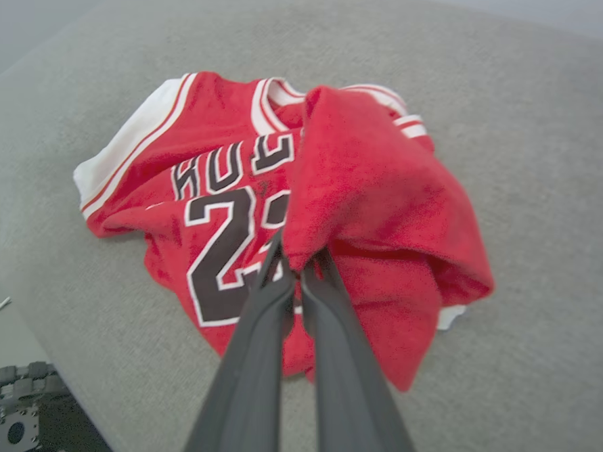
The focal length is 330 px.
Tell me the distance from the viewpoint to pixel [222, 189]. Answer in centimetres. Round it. 20 cm
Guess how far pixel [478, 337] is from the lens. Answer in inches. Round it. 7 in
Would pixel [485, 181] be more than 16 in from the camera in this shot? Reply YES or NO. NO
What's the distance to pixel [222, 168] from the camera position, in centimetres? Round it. 21 cm
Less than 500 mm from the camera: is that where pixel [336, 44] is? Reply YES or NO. YES
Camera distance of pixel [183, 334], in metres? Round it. 0.21 m
